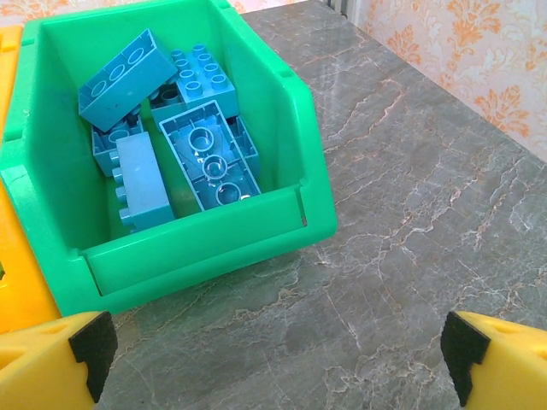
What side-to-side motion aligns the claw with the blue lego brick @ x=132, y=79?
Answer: 87 mm to the left
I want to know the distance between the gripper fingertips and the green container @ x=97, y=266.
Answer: 80 mm
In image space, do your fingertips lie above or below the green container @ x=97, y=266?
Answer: below
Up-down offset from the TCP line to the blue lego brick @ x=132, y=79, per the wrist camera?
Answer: 52 mm up
